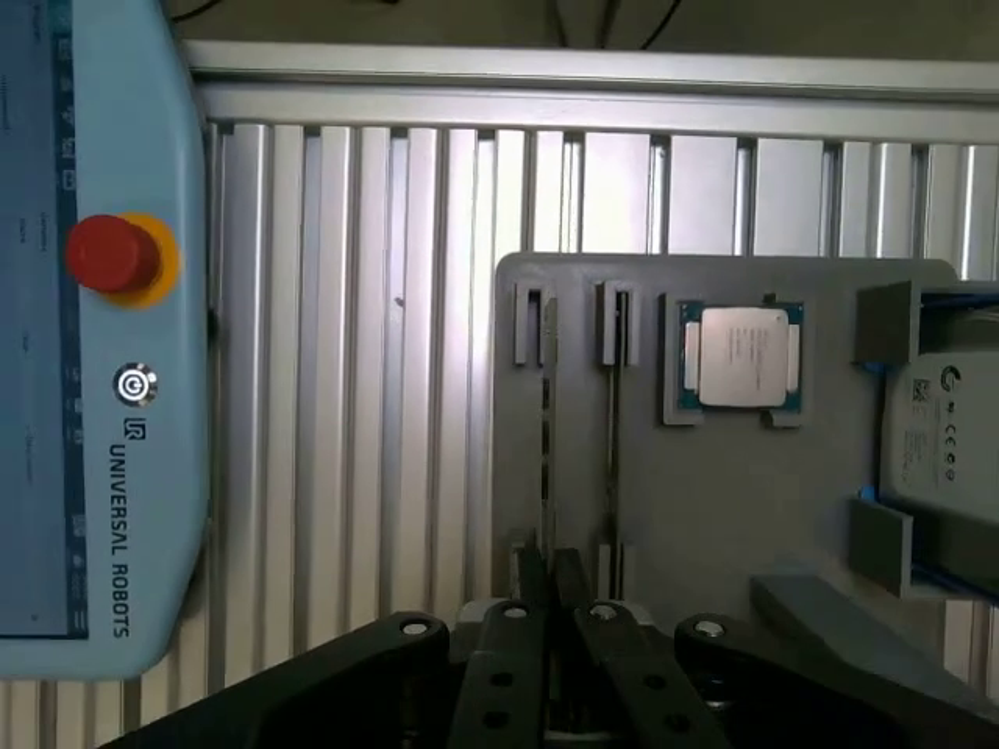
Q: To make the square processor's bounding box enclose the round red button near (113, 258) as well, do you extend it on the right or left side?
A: left
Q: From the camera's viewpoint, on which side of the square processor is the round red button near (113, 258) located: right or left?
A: left
